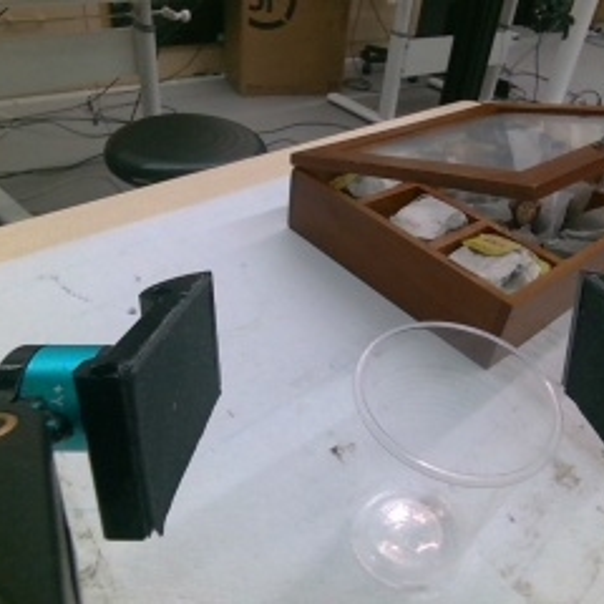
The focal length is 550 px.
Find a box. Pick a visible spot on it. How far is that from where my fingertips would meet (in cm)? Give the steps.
Where the fingertips would meet: at (395, 332), depth ≈ 11.2 cm
Box: at (288, 33), depth ≈ 250.1 cm
Forward = object depth - fingertip depth = 250.1 - 11.2 = 238.9 cm
Right of the fingertips ≈ -26.2 cm
Down from the fingertips ≈ -123.0 cm
Distance = √(forward² + right² + down²) = √(238.9² + (-26.2)² + (-123.0)²) = 270.0 cm
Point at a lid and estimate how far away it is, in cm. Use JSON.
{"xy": [509, 149], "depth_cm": 38.9}
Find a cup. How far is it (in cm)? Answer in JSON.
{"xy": [456, 403], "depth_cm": 22.0}
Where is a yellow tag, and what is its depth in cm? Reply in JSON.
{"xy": [486, 245], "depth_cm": 34.4}
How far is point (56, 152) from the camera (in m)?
1.901
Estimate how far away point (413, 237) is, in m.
0.339
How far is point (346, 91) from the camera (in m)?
2.795
